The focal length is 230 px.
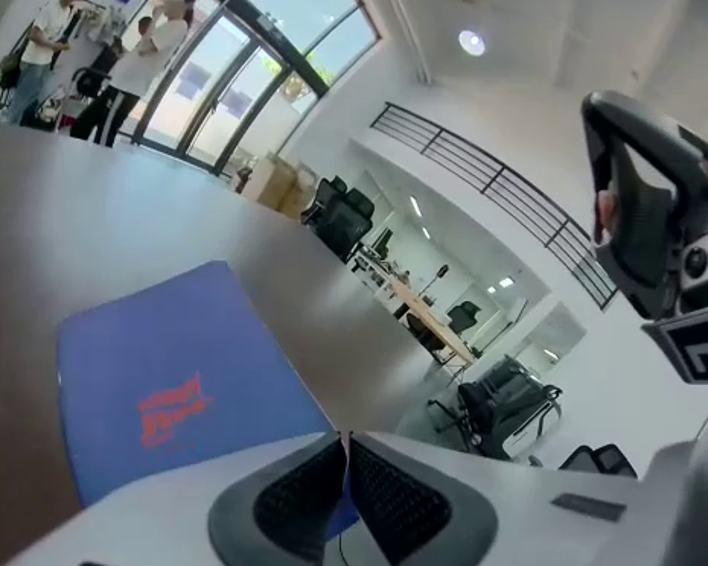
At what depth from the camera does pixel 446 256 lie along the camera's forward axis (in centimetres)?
708.1

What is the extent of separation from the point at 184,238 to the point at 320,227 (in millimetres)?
2077

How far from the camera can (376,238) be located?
7.66 m

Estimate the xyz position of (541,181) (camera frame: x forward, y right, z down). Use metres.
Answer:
(3.797, 3.685, -2.137)

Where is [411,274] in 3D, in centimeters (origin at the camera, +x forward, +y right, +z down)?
(742.4, 187.8, -29.5)

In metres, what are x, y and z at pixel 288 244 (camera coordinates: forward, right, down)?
(0.711, -0.204, -0.125)

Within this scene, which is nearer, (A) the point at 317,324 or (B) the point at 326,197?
(A) the point at 317,324

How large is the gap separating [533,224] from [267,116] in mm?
5532

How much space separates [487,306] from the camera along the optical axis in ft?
22.33

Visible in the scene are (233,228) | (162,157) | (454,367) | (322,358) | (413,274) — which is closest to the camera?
(322,358)

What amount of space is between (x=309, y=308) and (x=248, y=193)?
438.1 cm

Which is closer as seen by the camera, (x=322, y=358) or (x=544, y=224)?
(x=322, y=358)

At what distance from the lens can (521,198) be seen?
396.6 centimetres

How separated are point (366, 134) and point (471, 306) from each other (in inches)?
188.69

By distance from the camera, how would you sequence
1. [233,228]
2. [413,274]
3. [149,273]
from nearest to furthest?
[149,273] → [233,228] → [413,274]

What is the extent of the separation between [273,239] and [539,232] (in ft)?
16.33

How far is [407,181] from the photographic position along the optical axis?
5521 mm

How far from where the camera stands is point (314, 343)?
383 mm

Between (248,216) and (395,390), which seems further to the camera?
(248,216)

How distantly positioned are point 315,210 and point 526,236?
12.454ft

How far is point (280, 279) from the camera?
489 millimetres

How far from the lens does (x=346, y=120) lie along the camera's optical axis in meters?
4.97

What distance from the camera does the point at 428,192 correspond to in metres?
5.03
